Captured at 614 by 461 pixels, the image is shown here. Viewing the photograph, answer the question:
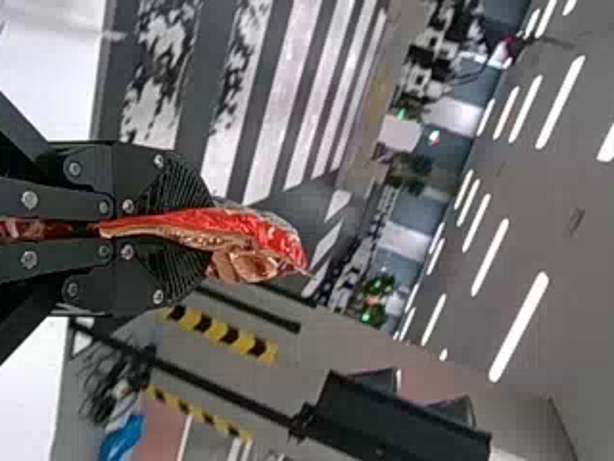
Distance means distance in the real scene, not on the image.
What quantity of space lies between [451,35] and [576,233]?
6.848m

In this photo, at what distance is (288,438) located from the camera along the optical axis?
2590mm

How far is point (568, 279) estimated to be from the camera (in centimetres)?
329.5

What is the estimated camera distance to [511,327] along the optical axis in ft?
13.786

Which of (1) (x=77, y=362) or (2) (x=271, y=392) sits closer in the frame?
(1) (x=77, y=362)

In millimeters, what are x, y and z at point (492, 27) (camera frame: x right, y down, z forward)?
(2536, -2778, 5464)

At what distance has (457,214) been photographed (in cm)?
1161.2

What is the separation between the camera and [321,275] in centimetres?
897.5

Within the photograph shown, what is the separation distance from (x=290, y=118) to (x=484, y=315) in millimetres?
3608

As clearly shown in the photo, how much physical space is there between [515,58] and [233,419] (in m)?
5.741

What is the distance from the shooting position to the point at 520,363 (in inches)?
141.81

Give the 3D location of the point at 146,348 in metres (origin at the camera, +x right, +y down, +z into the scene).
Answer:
(-0.999, 0.743, 2.697)

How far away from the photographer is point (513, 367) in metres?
3.734

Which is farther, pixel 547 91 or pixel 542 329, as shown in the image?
pixel 547 91

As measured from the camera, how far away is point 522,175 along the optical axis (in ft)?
19.829

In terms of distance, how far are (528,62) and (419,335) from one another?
673.9 cm

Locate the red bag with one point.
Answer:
(254, 239)

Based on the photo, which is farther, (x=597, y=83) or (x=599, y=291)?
(x=597, y=83)
